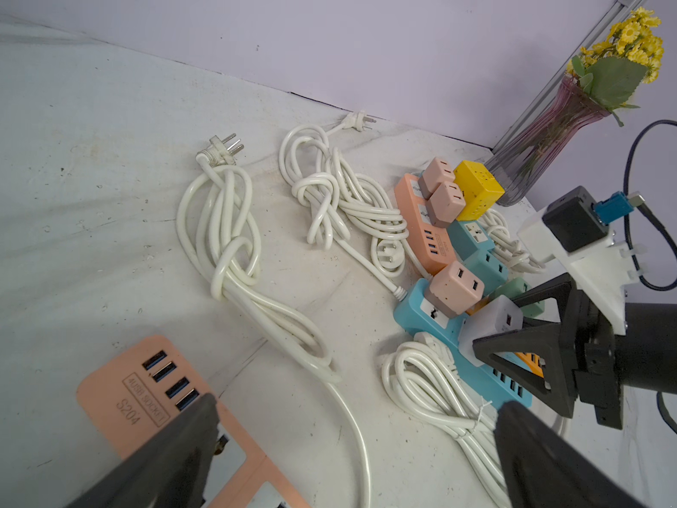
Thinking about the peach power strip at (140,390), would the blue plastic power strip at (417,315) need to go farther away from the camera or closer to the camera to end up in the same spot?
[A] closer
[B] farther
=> [A]
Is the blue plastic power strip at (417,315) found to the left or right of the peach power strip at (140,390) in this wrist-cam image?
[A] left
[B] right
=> [B]
